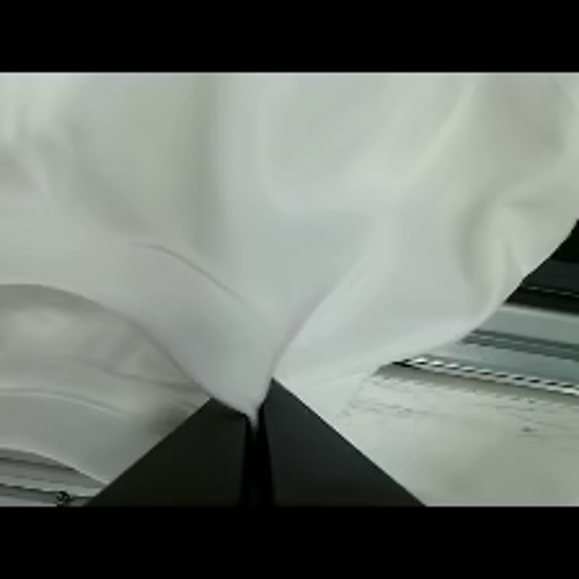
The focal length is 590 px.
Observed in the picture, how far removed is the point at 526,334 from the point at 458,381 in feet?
0.132

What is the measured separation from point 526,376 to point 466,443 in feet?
0.153

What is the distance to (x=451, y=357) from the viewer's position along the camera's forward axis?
12.02 inches

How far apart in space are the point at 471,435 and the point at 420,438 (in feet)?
0.089

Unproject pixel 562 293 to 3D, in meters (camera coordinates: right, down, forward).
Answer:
(0.153, -0.014, 0.293)

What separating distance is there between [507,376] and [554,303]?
1.68 inches

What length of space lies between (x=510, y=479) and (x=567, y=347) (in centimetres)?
7.7

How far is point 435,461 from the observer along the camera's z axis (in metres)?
0.319

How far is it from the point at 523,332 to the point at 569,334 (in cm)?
2.3

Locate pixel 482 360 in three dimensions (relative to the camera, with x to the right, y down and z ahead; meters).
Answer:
(0.119, 0.020, 0.305)

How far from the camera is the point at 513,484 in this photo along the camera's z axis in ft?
1.052

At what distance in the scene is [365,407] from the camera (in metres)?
0.313

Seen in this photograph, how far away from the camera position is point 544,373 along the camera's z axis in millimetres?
305

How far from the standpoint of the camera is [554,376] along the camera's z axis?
30.5 centimetres

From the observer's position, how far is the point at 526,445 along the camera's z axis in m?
0.315

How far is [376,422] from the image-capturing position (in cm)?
31.5

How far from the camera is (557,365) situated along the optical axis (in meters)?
0.304

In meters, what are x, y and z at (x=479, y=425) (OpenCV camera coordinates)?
(0.121, 0.055, 0.314)
